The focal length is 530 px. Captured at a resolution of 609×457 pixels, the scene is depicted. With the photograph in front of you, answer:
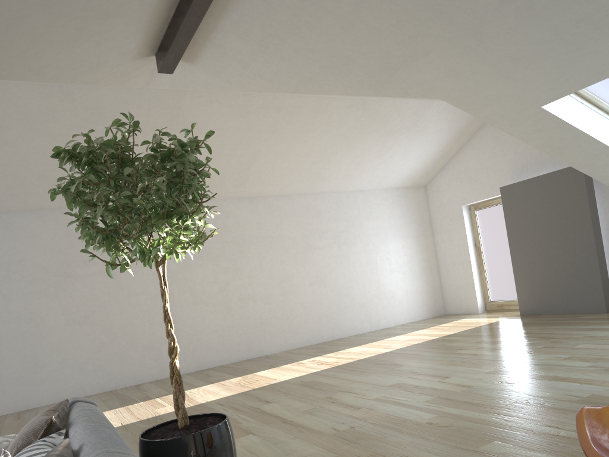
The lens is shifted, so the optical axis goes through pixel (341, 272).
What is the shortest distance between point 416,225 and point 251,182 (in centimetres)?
382

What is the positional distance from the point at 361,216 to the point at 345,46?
18.7 feet

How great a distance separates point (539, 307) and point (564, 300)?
0.51 meters

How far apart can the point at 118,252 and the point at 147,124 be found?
4.95 metres

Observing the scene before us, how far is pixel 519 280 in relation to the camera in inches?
357

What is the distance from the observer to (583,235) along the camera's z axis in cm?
791

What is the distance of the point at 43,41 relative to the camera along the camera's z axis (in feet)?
13.0

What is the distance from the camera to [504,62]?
4.64m

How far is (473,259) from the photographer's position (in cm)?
1046

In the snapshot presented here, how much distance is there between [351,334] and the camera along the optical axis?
32.9 ft

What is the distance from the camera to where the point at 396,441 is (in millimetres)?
3495

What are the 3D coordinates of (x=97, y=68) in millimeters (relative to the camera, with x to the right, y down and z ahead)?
(-2290, -1916, 4969)

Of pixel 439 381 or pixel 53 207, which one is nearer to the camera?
pixel 439 381

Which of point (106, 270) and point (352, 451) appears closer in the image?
point (106, 270)

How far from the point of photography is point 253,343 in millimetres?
9053

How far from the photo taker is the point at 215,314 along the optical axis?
877 cm

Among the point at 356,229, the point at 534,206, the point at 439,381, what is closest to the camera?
the point at 439,381

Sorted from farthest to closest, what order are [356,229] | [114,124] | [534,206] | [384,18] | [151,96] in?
[356,229], [534,206], [151,96], [384,18], [114,124]

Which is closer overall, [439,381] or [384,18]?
[384,18]

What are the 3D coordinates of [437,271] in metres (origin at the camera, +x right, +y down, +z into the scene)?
(2.05, -0.01, 11.24)

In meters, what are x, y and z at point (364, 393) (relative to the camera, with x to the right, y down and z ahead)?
(0.22, 1.16, 5.08)

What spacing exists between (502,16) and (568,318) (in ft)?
16.8

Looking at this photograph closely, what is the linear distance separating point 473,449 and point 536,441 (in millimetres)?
371
